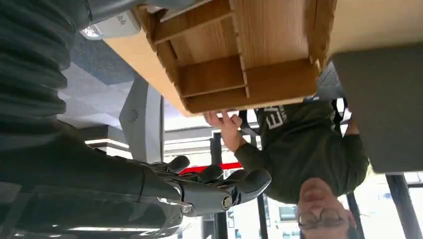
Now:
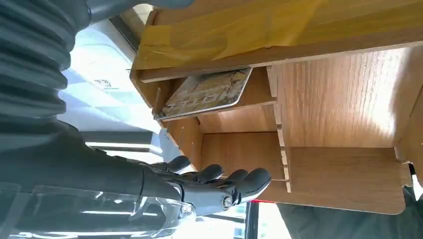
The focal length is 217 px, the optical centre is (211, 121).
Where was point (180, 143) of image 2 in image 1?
[166, 65]
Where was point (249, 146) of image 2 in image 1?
[216, 69]
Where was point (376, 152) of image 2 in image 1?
[299, 62]
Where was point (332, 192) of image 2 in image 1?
[275, 91]
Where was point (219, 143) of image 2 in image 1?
[193, 71]
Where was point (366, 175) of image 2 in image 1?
[294, 76]
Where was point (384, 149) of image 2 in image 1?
[304, 59]
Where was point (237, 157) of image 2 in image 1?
[208, 78]
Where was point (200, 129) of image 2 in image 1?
[178, 63]
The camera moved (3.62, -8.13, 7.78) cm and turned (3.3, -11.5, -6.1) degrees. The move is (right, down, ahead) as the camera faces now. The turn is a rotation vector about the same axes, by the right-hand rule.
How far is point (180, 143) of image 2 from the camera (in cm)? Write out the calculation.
Same point in image 1: (166, 65)
Lens distortion: small
Corrected for the turn = (166, 65) rotated by (-3.3, 11.5, 6.1) degrees = (216, 77)
Parallax in y = 77 - 143 = -66 px
Pixels from centre = 77 - 121 = -44 px
Depth = (focal length · move down - pixels from centre · move ahead) / parallax = (217 · (-8.13) - (-44) · 7.78) / (-66) = (-1764.21 - (-342.32)) / (-66) = -1421.89 / (-66) = 21.5 cm
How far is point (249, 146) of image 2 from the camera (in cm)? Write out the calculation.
Same point in image 1: (216, 69)
Lens distortion: small
Corrected for the turn = (216, 69) rotated by (-3.3, 11.5, 6.1) degrees = (265, 84)
Parallax in y = 84 - 146 = -62 px
Pixels from centre = 84 - 121 = -37 px
Depth = (focal length · move down - pixels from centre · move ahead) / parallax = (217 · (-8.13) - (-37) · 7.78) / (-62) = (-1764.21 - (-287.86)) / (-62) = -1476.35 / (-62) = 23.8 cm
